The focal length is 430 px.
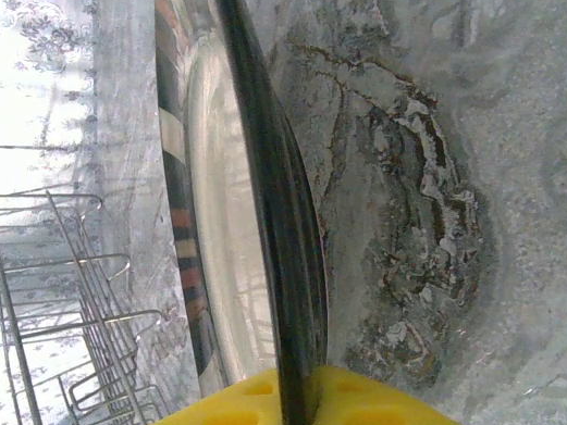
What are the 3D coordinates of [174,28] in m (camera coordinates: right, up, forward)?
(-0.047, 0.080, 0.189)

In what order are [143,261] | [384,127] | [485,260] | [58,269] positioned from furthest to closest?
[58,269] > [143,261] > [384,127] > [485,260]

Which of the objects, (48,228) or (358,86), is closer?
(358,86)

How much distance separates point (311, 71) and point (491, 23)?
75mm

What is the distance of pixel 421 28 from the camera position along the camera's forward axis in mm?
130

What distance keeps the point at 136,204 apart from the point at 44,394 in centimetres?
53.4

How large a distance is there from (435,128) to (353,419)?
93 mm

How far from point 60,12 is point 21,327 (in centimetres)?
44.2

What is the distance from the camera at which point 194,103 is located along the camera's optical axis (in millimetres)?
206

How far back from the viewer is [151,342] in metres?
0.430

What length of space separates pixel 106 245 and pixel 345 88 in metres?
0.442

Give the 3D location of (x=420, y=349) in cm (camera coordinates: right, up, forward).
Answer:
(4.9, -4.9, 14.8)

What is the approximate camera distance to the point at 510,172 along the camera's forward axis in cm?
11.4

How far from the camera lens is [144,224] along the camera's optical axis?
15.19 inches

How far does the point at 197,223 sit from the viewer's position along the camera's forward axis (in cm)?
24.2

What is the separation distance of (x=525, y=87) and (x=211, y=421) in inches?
4.22

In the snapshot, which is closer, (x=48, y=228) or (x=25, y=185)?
(x=25, y=185)

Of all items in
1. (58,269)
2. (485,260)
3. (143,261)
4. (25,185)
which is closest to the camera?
(485,260)

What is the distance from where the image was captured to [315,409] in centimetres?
7.0

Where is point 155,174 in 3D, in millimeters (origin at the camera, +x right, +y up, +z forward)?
(-101, 30, 341)

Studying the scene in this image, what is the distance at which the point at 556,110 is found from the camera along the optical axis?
10.3 cm

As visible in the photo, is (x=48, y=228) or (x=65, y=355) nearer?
(x=48, y=228)

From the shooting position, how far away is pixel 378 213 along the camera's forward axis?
6.12 inches
